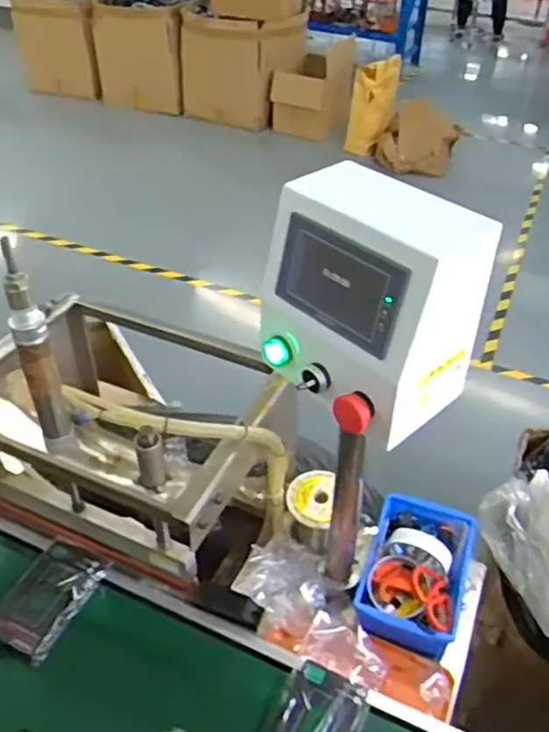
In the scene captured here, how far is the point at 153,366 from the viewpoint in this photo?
81.91 inches

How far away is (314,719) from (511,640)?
491mm

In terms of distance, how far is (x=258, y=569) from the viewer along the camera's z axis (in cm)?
93.5

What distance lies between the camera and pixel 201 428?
0.757m

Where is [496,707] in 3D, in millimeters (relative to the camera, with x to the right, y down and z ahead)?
(374, 572, 1124)

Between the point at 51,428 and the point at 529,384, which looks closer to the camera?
the point at 51,428

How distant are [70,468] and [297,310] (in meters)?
0.332

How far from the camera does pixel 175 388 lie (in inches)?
83.26

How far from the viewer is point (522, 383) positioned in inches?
89.42

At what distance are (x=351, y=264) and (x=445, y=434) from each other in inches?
55.32

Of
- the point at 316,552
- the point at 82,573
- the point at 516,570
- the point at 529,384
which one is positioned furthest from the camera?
the point at 529,384

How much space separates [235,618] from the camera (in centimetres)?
81.3

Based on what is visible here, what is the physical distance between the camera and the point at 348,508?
830 millimetres

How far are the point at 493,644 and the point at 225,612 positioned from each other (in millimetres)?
550

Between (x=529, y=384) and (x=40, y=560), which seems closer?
(x=40, y=560)

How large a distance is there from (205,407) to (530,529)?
1045 millimetres

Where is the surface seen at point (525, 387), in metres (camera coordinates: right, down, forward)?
(0.882, 0.075, 2.274)

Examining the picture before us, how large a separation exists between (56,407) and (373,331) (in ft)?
1.246

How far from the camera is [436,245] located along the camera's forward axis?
1.958 feet

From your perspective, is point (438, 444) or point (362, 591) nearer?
point (362, 591)

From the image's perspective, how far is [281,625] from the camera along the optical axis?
34.72 inches

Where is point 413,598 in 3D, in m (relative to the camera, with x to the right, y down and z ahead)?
(0.185, 0.308, 0.884)

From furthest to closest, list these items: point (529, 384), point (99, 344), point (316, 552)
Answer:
1. point (529, 384)
2. point (99, 344)
3. point (316, 552)
